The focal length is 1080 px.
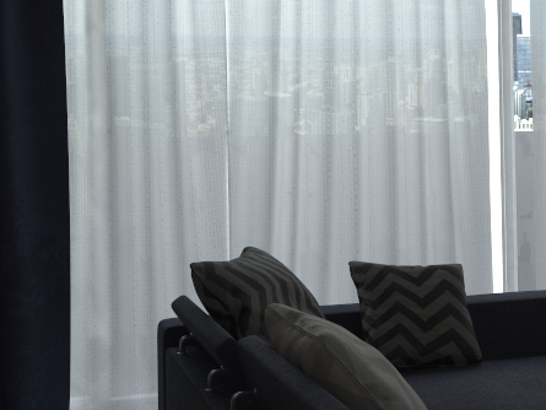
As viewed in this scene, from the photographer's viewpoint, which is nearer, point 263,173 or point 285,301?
point 285,301

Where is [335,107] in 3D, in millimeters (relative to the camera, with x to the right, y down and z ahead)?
(250, -390, 4327)

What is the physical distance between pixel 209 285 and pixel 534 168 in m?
1.88

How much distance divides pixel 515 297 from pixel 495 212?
817 mm

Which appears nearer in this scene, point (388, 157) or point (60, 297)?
point (60, 297)

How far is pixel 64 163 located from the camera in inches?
160

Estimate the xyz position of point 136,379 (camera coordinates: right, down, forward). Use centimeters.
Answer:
(-51, 65, 424)

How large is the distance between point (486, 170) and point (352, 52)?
30.0 inches

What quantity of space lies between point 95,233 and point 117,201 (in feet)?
0.51

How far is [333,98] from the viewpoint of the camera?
4297 mm

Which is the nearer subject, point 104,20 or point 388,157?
point 104,20

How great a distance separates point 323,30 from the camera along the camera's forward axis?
4.28 meters

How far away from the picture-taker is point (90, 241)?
419cm

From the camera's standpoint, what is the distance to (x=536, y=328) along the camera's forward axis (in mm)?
3873

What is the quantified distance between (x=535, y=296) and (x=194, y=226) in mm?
1326

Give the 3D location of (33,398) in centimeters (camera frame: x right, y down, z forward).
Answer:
(-85, 69, 408)

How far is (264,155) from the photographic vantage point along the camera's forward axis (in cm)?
426

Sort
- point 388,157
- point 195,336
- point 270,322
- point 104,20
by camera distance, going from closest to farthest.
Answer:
point 270,322 < point 195,336 < point 104,20 < point 388,157

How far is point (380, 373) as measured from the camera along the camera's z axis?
7.55 ft

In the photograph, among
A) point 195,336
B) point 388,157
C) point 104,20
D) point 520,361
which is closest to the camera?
point 195,336

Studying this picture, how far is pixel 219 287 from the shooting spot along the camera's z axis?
316 centimetres

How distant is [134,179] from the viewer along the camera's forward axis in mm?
4205

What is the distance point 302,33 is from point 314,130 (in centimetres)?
39
